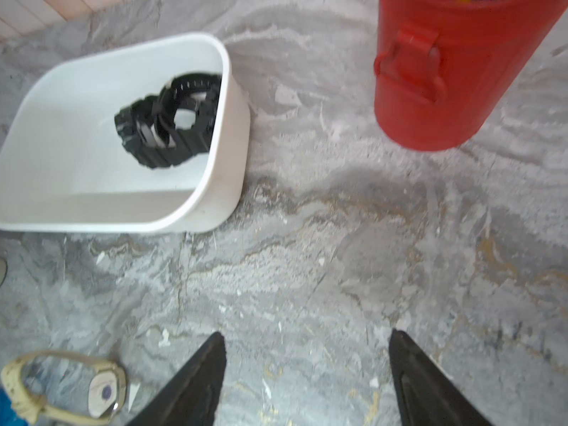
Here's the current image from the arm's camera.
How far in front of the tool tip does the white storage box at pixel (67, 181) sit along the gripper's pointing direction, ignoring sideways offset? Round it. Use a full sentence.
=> Depth-wise, along the approach, the white storage box at pixel (67, 181) lies in front of the fingers by 19 cm.
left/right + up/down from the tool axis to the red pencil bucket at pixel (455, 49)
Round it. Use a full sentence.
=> Centering the claw on the red pencil bucket at pixel (455, 49) means moving it 7 cm right and 10 cm up.
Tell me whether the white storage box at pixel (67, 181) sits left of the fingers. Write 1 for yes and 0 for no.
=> 1
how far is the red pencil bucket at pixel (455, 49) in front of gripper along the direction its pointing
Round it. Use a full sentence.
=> The approach depth from the fingertips to the red pencil bucket at pixel (455, 49) is about 7 cm.
